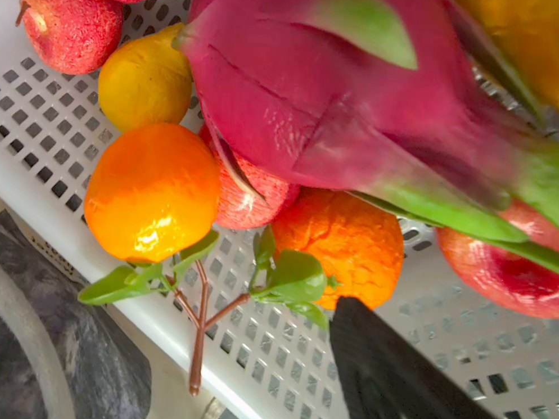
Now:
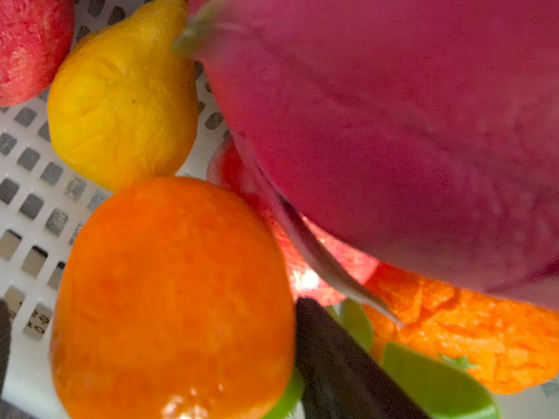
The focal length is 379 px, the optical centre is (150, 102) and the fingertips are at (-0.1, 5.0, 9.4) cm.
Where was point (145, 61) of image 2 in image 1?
[160, 57]
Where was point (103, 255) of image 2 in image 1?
[121, 152]
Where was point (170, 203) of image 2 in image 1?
[160, 132]
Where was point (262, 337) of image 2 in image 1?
[195, 194]
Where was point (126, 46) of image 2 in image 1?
[151, 48]
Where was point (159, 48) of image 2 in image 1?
[169, 52]
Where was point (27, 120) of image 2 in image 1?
[81, 88]
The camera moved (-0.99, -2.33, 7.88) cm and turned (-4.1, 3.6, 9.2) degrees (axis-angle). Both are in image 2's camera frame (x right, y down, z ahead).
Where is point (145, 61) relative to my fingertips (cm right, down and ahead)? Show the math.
In image 1: (160, 57)
Lens distortion: small, but non-square pixels can throw off triangulation
Depth ~ 11.3 cm
Right of the camera = (x - centre x) * depth / focal length = (145 - 150) * 11.3 / 379 = -0.1 cm
Down from the camera = (y - centre y) * depth / focal length = (61 - 102) * 11.3 / 379 = -1.2 cm
Offset = (right, down, depth) - fingertips = (-0.1, -1.2, 11.3) - (-0.1, 5.0, 9.4) = (0.0, -6.2, 1.9) cm
Between the fingers? no
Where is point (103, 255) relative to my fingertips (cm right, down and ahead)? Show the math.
In image 1: (121, 152)
Lens distortion: small
Corrected for the turn = (121, 152) rotated by (4.1, -3.6, -9.2) degrees = (104, 131)
Disparity in y = 131 - 255 = -124 px
Pixels from centre = 131 - 102 = 29 px
Depth = (focal length * move down - pixels from centre * move ahead) / disparity = (379 * (-2.33) - 29 * 7.88) / (-124) = (-883.07 - 228.52) / (-124) = -1111.59 / (-124) = 9.0 cm
Right of the camera ~ -1.1 cm
Down from the camera ~ 3.4 cm
Offset = (right, down, depth) - fingertips = (-1.1, 3.4, 9.0) - (-0.1, 5.0, 9.4) = (-1.0, -1.6, -0.4) cm
Between the fingers? maybe
